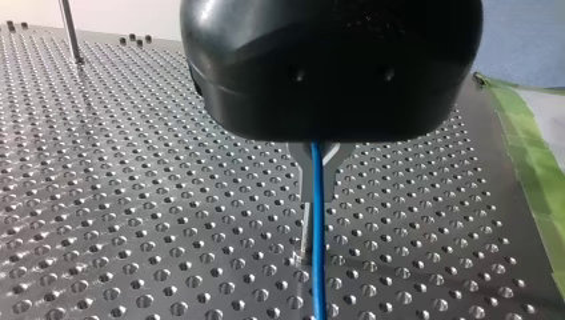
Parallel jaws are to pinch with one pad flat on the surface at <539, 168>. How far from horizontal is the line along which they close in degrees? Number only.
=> 89
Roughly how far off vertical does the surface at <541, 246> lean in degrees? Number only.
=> 90
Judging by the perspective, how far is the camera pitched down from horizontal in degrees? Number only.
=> 30
